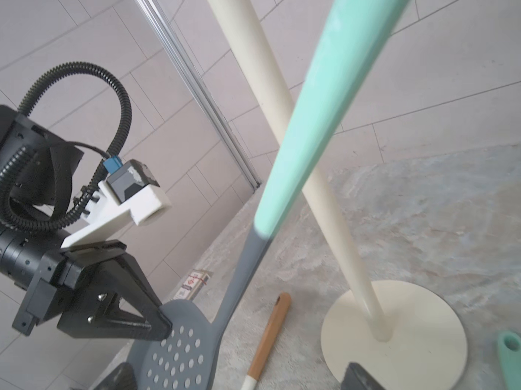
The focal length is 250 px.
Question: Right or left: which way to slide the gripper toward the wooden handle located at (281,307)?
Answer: right

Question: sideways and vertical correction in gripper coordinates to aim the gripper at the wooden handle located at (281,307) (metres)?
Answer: 0.065 m to the right / 0.180 m down

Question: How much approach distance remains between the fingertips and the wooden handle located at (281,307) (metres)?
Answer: 0.229 m

